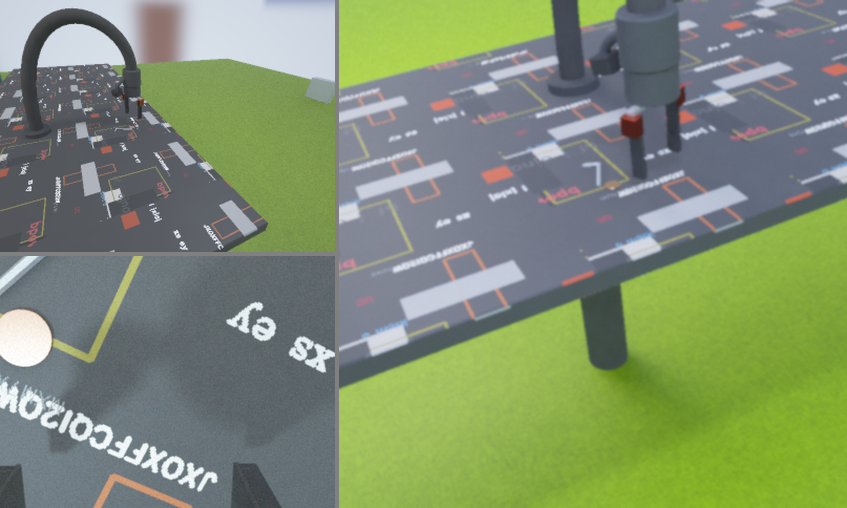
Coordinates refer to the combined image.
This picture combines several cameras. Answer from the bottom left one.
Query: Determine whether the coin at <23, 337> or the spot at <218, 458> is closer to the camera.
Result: coin at <23, 337>
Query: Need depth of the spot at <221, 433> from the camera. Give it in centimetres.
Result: 15.0
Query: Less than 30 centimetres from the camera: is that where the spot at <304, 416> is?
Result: yep
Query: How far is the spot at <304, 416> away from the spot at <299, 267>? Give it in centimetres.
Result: 6.0
